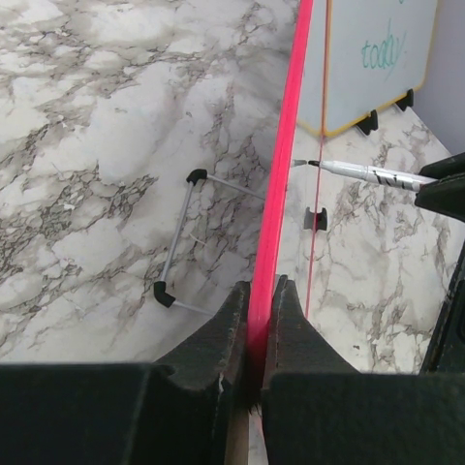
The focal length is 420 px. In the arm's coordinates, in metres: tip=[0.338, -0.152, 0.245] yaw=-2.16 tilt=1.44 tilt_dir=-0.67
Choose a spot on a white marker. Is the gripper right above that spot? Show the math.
White marker: pixel (383, 176)
Where the gripper would land: (116, 397)
Offset right in the image: about 0.091 m
Offset up in the image: about 0.102 m
Image right, in the arm's axes = (cos(yaw), sin(yaw)) = (cos(-2.16), sin(-2.16)) = (-0.556, -0.831)
Image up, in the arm's axes = (-sin(yaw), cos(yaw)) = (0.831, -0.556)
Move = offset right * image right + offset up * image up = 0.091 * (-0.556, -0.831) + 0.102 * (0.831, -0.556) = (0.034, -0.132) m
New position = tip + move = (0.338, -0.152) + (0.034, -0.132) = (0.372, -0.284) m
Length of the move = sqrt(0.034^2 + (-0.132)^2) = 0.136 m
Lined up (within 0.02 m)? 0.136 >= 0.02, so no
